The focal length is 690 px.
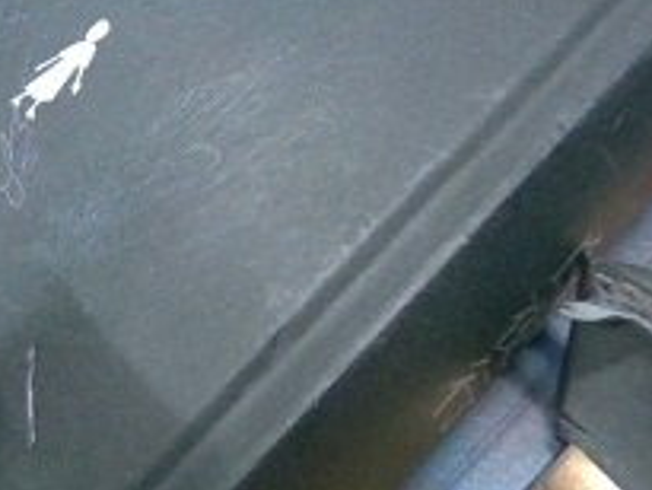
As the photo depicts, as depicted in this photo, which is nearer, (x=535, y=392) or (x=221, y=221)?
(x=221, y=221)

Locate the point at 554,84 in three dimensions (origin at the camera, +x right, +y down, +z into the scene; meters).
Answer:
(0.024, -0.017, 0.081)

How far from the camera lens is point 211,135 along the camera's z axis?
91 mm

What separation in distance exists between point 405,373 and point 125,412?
0.032 m

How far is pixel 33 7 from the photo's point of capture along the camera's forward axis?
0.424 feet

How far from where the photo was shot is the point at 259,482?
0.225ft

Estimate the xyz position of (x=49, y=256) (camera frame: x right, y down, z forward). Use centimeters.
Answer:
(-3.7, 0.2, 8.8)

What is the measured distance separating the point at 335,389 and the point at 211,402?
0.013 m

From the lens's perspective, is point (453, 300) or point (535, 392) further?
point (535, 392)

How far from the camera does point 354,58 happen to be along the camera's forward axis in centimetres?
9.1

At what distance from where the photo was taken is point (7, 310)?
8.5 cm

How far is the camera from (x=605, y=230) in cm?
9.1

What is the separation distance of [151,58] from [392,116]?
0.041 m

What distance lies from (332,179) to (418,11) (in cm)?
2.7

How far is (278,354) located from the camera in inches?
2.86

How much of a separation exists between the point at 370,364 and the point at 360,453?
2.0 centimetres

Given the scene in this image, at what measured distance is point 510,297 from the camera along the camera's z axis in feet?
0.272

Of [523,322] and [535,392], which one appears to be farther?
[535,392]

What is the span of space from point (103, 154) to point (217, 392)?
0.042 metres

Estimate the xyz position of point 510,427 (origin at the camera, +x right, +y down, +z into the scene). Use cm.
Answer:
(2.7, 2.7, 11.1)

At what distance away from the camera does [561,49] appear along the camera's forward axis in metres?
0.083
